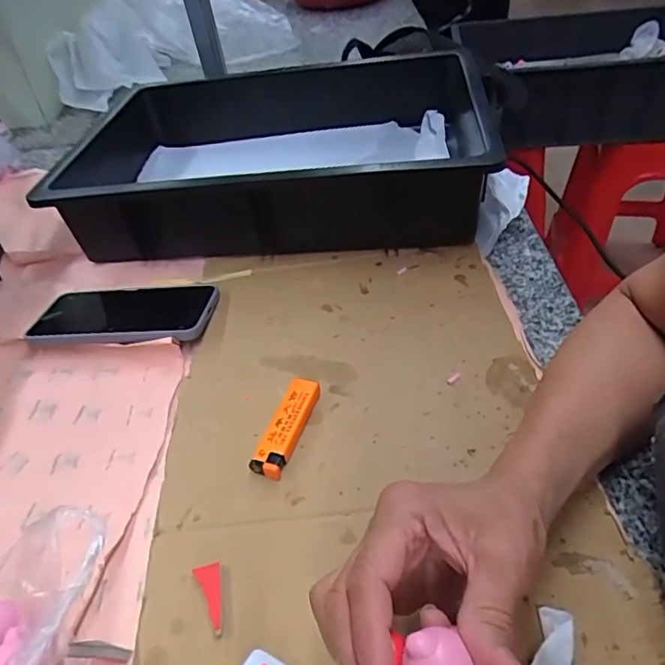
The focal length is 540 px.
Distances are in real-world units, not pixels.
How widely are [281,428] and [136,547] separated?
4.74 inches

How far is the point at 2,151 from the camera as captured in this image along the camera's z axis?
752 millimetres

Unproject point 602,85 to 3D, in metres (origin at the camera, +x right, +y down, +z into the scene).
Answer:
(0.589, -0.538, 1.182)

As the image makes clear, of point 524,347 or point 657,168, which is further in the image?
point 657,168

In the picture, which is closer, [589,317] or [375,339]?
[589,317]

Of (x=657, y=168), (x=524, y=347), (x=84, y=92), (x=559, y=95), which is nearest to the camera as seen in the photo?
(x=524, y=347)

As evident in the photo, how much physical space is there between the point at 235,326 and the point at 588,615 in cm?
33.6

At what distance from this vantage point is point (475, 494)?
10.18 inches

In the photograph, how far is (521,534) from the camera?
0.782ft

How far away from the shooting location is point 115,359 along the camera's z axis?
474 mm

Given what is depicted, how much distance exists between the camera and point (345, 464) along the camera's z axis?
375mm

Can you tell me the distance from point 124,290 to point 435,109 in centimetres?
47.1

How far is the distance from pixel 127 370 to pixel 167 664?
24.3 cm

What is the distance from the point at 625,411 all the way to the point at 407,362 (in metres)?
0.163

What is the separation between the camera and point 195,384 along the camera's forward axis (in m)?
0.441

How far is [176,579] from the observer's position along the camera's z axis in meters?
0.330

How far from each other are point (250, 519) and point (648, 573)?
23.8cm

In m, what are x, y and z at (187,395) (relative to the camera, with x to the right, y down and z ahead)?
(-0.116, 0.050, 0.433)

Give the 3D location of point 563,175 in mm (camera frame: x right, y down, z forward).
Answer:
(796, -542, 1867)

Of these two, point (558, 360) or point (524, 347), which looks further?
point (524, 347)

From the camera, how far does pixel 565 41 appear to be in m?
1.397

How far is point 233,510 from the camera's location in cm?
35.9

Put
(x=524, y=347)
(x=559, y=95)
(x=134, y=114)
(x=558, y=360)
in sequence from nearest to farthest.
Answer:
(x=558, y=360) < (x=524, y=347) < (x=134, y=114) < (x=559, y=95)
